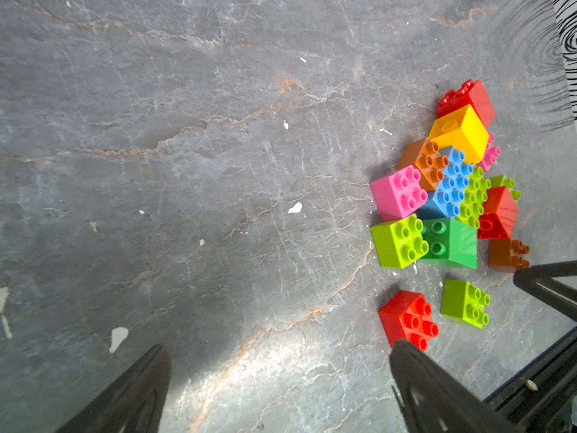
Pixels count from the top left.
Give your best guess for how wide the pink brick at column 401, row 196 is. Report lengths in centimetres. Round it. Return JSON.

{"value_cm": 4}

Is the lego at column 406, row 313 nearer the camera than the yellow brick at column 458, row 130, or is it the reverse? Return JSON.

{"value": "lego"}

Teleop here, how wide is the yellow brick at column 458, row 130 so I can set the jaws in centimetres? Round it. Return JSON.

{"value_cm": 4}

